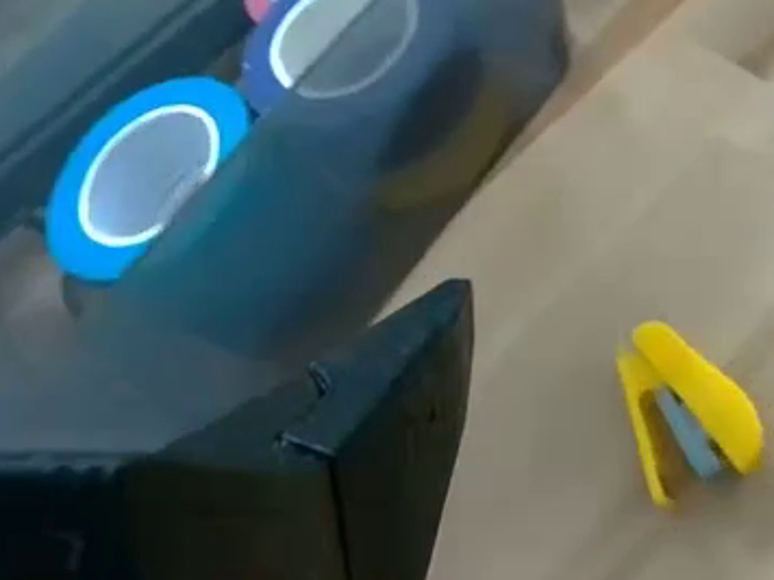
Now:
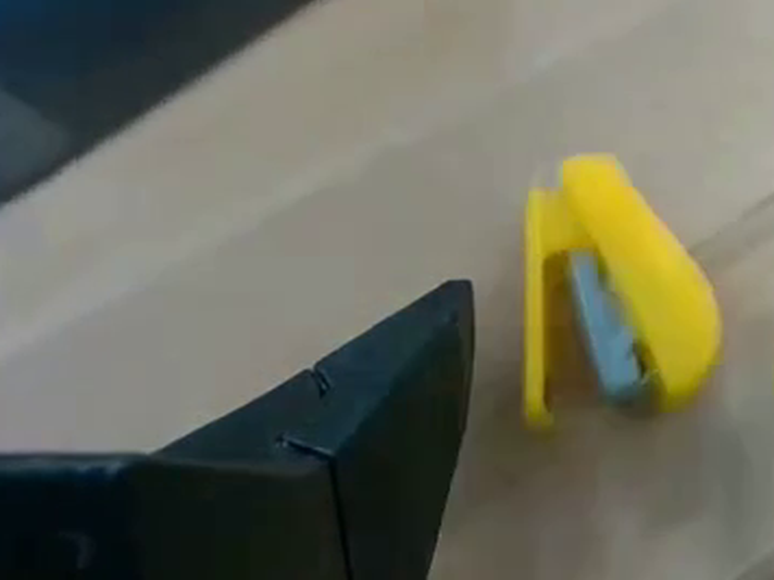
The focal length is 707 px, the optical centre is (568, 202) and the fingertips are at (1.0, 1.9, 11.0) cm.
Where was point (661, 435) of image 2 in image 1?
[743, 499]
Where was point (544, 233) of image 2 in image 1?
[634, 382]
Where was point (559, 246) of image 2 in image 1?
[645, 387]
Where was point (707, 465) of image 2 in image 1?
out of view
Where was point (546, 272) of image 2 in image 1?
[643, 408]
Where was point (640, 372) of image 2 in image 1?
[716, 458]
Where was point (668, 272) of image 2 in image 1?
[713, 386]
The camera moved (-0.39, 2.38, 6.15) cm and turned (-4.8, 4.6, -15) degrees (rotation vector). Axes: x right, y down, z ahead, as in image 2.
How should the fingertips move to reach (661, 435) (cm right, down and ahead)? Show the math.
Same point in image 1: (743, 499)
Lens distortion: small
With the camera's turn undone = (743, 499) rotated by (4.8, -4.6, 15) degrees = (609, 455)
Disparity in x = 609 − 661 = -52 px
Pixels from centre = 609 − 568 = 41 px
Depth = (focal length × move right − pixels from centre × move ahead) / disparity = (707 × (-0.39) − 41 × 6.15) / (-52) = (-275.73 − 252.15) / (-52) = -527.88 / (-52) = 10.2 cm
Right of the camera = (x − centre x) × depth / focal length = (661 − 568) × 10.2 / 707 = 1.3 cm
Down from the camera = (y − centre y) × depth / focal length = (435 − 202) × 10.2 / 707 = 3.4 cm
From the fingertips = (right, down, depth) − fingertips = (1.3, 3.4, 10.2) − (1.0, 1.9, 11.0) = (0.3, 1.5, -0.8) cm
Between the fingers? maybe
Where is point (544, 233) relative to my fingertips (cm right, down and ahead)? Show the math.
Same point in image 1: (634, 382)
Lens distortion: small
With the camera's turn undone = (634, 382) rotated by (4.8, -4.6, 15) degrees = (537, 324)
Disparity in y = 324 − 233 = 91 px
Pixels from centre = 324 − 202 = 122 px
Depth = (focal length × move down − pixels from centre × move ahead) / disparity = (707 × 2.38 − 122 × 6.15) / 91 = (1682.66 − 750.3) / 91 = 932.36 / 91 = 10.2 cm
Right of the camera = (x − centre x) × depth / focal length = (544 − 568) × 10.2 / 707 = -0.3 cm
Down from the camera = (y − centre y) × depth / focal length = (233 − 202) × 10.2 / 707 = 0.4 cm
From the fingertips = (right, down, depth) − fingertips = (-0.3, 0.4, 10.2) − (1.0, 1.9, 11.0) = (-1.3, -1.5, -0.8) cm
Between the fingers? maybe
